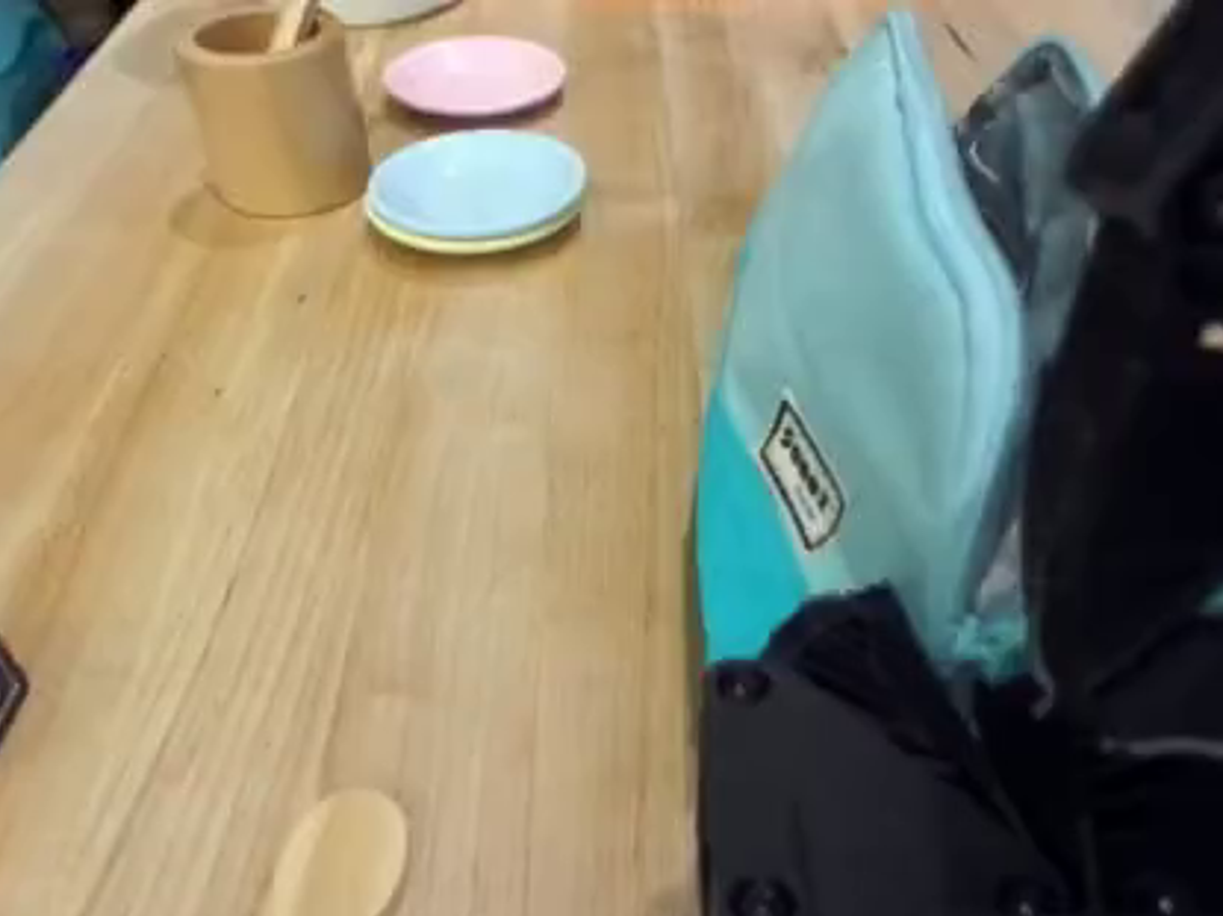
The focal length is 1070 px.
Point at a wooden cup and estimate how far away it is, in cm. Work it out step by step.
Location: (275, 101)
Edge pixels: (202, 127), (355, 94)
Apparent size = √((355 − 202)² + (127 − 94)²) = 157 px
Real size ≈ 5.4 cm
Distance from the camera = focal length × real size / apparent size = 1070 × 5.4 / 157 = 36.8 cm
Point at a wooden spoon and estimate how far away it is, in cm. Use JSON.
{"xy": [349, 849], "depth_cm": 21.5}
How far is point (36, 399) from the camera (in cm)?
32.3
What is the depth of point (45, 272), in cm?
37.4
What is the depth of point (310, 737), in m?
0.24
